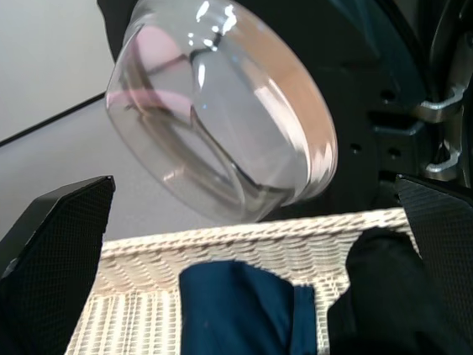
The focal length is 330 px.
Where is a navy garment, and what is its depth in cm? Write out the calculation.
Pixel: (241, 311)
Opposite edges: (181, 309), (314, 309)
Apparent span = 314 − 181 = 133 px
Physical span ≈ 11.9 cm
Depth = focal length × physical span / apparent span = 330 × 11.9 / 133 = 29.5 cm
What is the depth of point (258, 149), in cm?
31.8
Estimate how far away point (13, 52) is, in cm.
162.9
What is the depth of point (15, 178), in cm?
153.8
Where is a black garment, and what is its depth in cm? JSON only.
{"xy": [391, 312], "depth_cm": 24.6}
